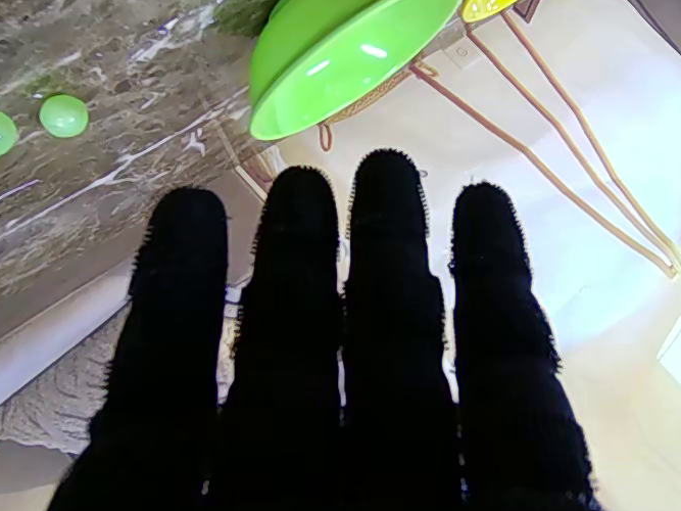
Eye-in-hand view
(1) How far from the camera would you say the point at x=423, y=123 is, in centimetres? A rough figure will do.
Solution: 74 cm
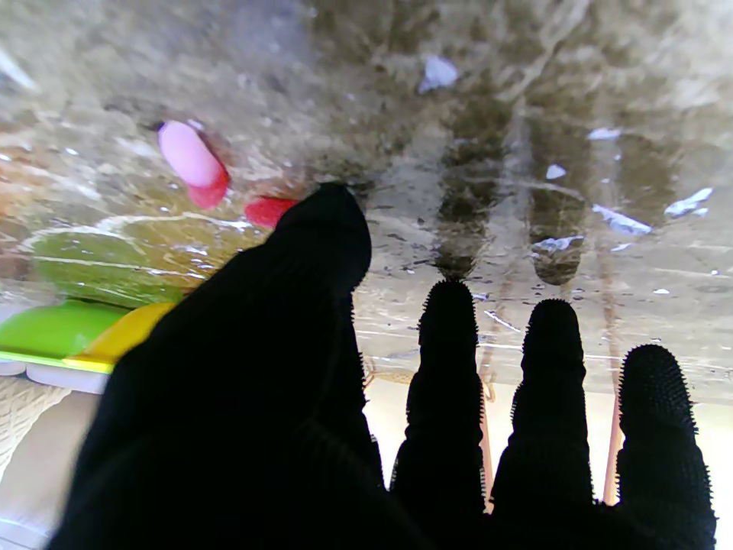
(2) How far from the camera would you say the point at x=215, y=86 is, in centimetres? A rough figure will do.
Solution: 8 cm
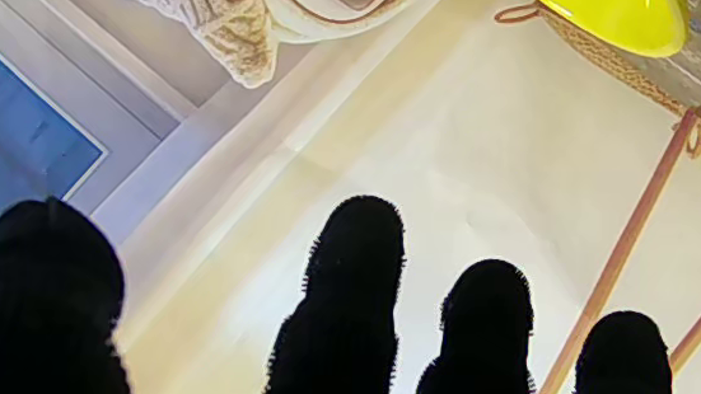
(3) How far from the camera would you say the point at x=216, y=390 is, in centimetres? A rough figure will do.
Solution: 60 cm
